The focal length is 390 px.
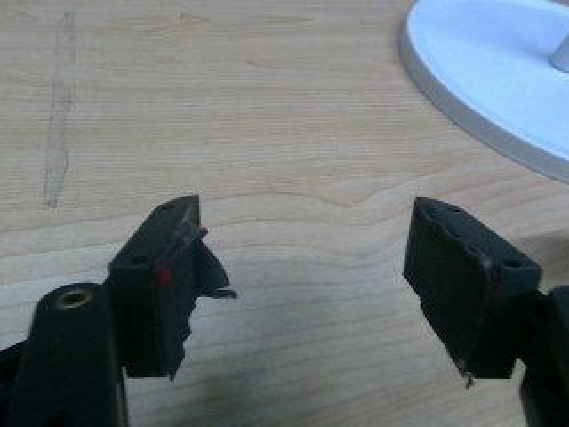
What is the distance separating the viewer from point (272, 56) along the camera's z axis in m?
0.233

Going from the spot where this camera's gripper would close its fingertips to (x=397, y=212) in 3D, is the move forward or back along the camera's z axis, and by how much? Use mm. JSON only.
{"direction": "forward", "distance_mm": 59}

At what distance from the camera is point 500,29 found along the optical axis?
27.9cm

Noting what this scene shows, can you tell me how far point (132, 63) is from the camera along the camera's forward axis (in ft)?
0.686

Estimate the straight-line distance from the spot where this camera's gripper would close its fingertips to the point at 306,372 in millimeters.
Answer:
46

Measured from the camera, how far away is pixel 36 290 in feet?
0.418

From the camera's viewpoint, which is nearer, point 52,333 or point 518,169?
point 52,333

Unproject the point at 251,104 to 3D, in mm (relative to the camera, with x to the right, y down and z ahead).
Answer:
(-17, -58, 203)

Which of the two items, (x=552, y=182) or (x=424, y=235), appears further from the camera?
(x=552, y=182)

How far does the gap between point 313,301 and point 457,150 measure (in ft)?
0.400

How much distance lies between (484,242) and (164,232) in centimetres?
6.6

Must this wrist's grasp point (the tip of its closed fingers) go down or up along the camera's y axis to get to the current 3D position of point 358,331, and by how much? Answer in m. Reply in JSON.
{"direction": "down", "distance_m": 0.034}

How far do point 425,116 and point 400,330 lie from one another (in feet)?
0.427

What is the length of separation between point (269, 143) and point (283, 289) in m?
0.077

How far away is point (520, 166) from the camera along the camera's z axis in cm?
20.5

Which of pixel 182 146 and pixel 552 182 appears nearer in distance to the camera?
pixel 182 146

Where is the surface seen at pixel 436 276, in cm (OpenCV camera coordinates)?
(3.5, 1.4, 8.9)

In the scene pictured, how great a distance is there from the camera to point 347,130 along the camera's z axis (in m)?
0.202

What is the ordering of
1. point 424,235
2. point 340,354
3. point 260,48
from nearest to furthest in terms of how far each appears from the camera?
point 424,235 < point 340,354 < point 260,48

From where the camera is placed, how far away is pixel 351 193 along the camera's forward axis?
0.176m

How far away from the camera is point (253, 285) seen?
0.464 ft

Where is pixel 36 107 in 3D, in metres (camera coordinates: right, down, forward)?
(-0.118, -0.051, 0.179)

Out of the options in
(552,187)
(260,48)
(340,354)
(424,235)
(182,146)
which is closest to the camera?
(424,235)

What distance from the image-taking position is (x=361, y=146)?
0.196m

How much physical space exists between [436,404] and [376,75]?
183mm

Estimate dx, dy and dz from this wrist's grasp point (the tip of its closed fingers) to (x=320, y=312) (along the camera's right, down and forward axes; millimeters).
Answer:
(8, 28, 25)

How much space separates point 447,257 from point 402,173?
0.359 feet
